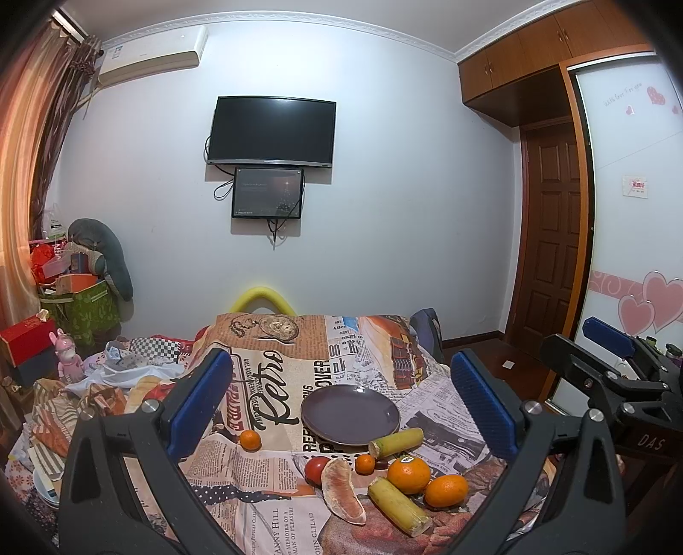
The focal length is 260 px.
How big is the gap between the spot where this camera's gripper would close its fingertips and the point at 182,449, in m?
0.090

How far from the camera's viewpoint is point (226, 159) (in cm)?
126.4

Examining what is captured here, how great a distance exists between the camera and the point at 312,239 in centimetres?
155.5

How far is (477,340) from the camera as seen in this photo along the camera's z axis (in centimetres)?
211.3

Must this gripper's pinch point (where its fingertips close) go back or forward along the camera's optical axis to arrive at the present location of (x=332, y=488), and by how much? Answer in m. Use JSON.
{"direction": "forward", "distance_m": 0.132}

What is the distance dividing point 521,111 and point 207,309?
108.38 inches

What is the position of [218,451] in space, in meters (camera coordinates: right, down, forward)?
(-0.193, 0.275, 0.307)

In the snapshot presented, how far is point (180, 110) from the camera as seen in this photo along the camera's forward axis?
45.73 inches

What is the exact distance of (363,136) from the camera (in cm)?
151.0

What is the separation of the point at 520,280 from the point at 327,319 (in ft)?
6.317

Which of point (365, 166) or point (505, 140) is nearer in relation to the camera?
point (365, 166)

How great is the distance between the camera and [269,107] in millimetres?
1262

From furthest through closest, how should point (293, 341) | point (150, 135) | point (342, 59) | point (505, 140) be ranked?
point (505, 140)
point (342, 59)
point (150, 135)
point (293, 341)

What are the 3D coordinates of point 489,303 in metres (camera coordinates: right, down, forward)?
(1.322, 0.252, 2.081)

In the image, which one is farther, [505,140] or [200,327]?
[505,140]

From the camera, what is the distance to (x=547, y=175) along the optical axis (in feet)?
5.118

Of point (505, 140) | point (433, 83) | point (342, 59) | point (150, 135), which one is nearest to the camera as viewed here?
point (150, 135)

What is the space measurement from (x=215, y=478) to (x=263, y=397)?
0.238 metres

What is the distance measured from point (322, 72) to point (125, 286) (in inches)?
72.28

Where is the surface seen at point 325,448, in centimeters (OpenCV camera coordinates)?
(-2.8, 29.9, 38.3)

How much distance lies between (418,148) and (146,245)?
6.210 feet

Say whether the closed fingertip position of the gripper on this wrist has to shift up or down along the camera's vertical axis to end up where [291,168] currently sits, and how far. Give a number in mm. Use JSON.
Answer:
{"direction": "up", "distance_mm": 639}

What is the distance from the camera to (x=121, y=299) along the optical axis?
126.7cm

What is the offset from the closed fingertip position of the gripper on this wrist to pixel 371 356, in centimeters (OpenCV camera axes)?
(8.0, 19.0, 57.2)

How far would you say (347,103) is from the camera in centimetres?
143.5

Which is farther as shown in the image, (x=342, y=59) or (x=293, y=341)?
(x=342, y=59)

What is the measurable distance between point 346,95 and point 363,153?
0.424 m
